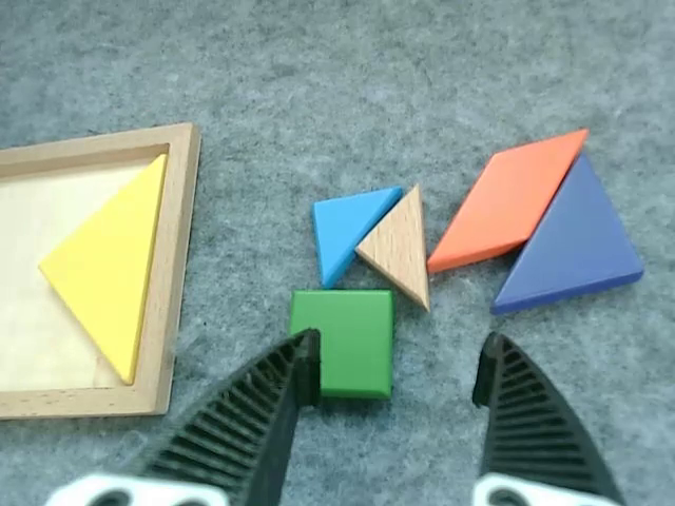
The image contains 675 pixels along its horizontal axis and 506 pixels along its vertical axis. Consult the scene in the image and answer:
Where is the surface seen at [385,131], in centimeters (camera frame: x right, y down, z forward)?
(1.4, -5.0, 19.4)

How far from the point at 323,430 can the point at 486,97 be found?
140 mm

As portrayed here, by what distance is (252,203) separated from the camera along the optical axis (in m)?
0.19

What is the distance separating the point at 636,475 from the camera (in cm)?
13.2

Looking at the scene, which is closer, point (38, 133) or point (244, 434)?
point (244, 434)

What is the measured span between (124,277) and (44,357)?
0.145 ft

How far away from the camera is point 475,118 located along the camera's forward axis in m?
0.19

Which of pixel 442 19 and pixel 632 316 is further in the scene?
pixel 442 19

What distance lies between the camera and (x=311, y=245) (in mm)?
180

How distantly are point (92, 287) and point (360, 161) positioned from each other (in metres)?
0.11

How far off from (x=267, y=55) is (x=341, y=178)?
0.08m

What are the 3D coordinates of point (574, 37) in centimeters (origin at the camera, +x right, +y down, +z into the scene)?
(9.0, -8.7, 19.3)

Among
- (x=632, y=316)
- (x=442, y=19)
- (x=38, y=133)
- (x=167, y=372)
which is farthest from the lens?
(x=38, y=133)

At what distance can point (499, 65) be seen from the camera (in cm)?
19.5

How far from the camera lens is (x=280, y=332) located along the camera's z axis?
169 mm

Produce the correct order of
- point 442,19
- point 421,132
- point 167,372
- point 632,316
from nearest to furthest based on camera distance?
point 632,316, point 167,372, point 421,132, point 442,19

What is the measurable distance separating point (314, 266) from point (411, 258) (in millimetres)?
38

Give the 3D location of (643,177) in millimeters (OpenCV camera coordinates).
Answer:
(101, -26, 164)

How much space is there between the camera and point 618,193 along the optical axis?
16.4cm

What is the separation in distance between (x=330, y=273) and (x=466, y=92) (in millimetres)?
95

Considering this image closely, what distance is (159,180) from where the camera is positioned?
7.69 inches

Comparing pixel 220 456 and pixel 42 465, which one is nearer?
pixel 220 456

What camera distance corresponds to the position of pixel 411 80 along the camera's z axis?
0.20m
